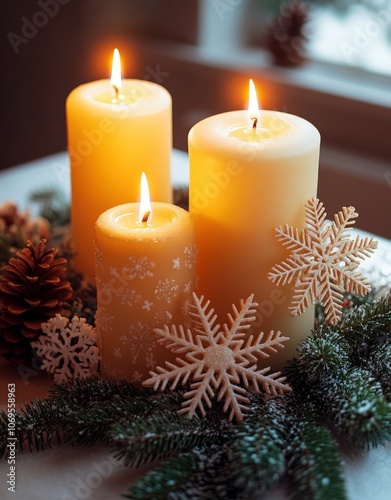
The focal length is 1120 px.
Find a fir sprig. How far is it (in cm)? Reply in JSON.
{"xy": [159, 437], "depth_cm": 57.8}
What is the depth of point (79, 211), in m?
0.741
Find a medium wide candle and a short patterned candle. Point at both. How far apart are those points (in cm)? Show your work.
Medium wide candle: pixel (251, 209), depth ~ 62.7 cm
Short patterned candle: pixel (141, 283), depth ~ 62.0 cm
Gap in the image plane ~ 7.4 cm
Depth gap = 62.7 - 62.0 = 0.7 cm
Total distance = sqrt(gap in the image plane**2 + depth gap**2) = sqrt(7.4**2 + 0.7**2) = 7.4 cm
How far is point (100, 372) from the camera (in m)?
0.663
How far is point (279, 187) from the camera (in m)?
0.625
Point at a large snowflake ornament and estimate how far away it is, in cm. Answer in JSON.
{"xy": [218, 359], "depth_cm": 61.1}
